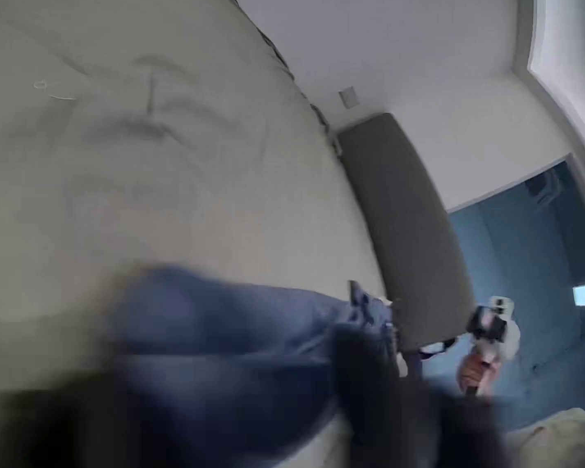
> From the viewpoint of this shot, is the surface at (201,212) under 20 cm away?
yep
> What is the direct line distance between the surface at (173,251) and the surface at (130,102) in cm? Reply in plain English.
Approximately 8.8 cm.
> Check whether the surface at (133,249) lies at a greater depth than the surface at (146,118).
nope
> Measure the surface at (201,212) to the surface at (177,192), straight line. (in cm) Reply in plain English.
Approximately 1.8 cm.
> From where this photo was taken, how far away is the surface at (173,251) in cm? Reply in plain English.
Looks like 9.5 cm.
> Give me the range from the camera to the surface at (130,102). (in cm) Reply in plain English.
That's 9.4 cm.
